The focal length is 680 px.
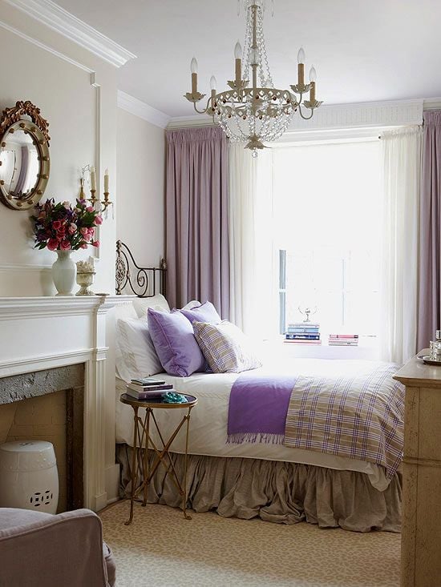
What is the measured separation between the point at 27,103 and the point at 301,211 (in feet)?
10.1

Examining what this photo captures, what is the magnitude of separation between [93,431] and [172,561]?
946 millimetres

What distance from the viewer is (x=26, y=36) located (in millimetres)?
3406

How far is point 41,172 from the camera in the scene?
3.50 m

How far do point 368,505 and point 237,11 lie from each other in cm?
271

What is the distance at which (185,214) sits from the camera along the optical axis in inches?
234

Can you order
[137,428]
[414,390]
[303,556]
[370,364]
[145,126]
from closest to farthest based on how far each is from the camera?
[414,390] < [303,556] < [137,428] < [370,364] < [145,126]

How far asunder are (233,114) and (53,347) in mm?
1486

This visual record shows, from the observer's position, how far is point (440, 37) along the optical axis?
3982 millimetres

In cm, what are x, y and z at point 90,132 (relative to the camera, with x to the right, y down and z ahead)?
(-76, -94, 397)

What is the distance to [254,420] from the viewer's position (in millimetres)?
3799

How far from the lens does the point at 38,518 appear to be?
209 centimetres

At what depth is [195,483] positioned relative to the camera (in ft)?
13.0

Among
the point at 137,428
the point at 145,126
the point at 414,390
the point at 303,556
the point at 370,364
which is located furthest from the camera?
the point at 145,126

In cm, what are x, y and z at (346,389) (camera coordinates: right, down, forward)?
(70, 54, 379)

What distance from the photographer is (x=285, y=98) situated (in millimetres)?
3170

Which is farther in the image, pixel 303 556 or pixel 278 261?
pixel 278 261

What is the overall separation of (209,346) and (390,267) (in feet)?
6.27

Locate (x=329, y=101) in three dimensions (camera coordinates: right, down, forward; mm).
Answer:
(870, -1530, 5410)

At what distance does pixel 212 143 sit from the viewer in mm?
5910

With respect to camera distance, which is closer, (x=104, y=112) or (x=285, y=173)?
(x=104, y=112)

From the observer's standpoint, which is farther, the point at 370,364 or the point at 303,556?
the point at 370,364

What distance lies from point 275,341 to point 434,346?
3.08m
